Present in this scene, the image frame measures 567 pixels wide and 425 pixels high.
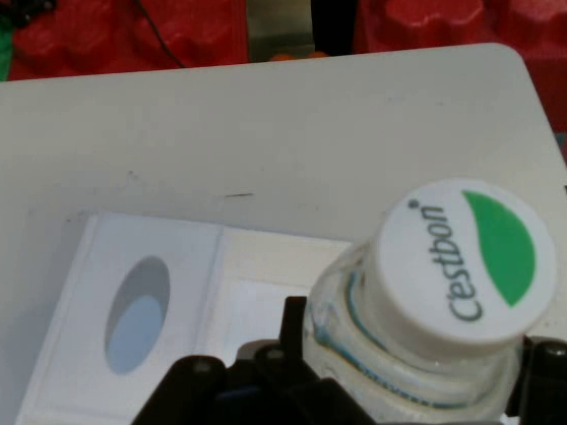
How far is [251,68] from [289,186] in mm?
156

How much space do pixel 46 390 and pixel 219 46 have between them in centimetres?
49.5

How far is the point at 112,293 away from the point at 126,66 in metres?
0.44

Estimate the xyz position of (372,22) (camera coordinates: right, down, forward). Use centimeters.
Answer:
(11.4, -24.4, 80.0)

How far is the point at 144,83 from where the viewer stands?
0.64 meters

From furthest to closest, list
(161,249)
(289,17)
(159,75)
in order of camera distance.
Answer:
1. (289,17)
2. (159,75)
3. (161,249)

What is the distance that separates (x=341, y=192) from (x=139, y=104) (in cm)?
23.0

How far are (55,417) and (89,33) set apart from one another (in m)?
0.54

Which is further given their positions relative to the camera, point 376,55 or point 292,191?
point 376,55

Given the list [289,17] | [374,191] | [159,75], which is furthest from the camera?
[289,17]

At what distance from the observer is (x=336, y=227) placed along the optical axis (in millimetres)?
545

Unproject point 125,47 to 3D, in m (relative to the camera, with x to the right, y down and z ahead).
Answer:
(-0.203, -0.213, 0.793)

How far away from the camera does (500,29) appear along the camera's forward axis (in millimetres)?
788

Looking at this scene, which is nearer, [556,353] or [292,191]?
[556,353]

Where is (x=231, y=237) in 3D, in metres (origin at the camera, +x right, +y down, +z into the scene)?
(-0.038, 0.018, 0.447)

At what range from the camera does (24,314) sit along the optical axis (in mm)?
506

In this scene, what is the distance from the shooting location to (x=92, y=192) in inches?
22.43

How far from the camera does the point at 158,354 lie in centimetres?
40.4

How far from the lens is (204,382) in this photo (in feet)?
0.41

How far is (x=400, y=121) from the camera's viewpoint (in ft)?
1.99

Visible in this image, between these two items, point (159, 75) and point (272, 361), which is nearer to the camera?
point (272, 361)

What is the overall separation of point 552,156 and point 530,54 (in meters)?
0.25

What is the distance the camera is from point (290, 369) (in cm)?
13.0
